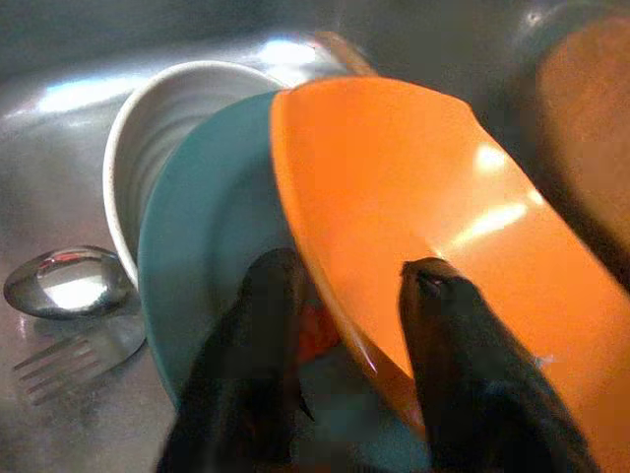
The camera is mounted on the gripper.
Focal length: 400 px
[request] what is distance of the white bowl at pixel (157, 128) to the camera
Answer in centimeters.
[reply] 17.9 cm
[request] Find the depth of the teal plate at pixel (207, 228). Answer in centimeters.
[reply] 16.4 cm
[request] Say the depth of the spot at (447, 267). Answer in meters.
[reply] 0.090 m
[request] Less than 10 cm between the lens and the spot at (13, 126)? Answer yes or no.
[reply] no
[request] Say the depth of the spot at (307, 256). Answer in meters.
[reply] 0.103 m
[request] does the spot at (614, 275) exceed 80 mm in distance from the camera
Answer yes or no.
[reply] yes
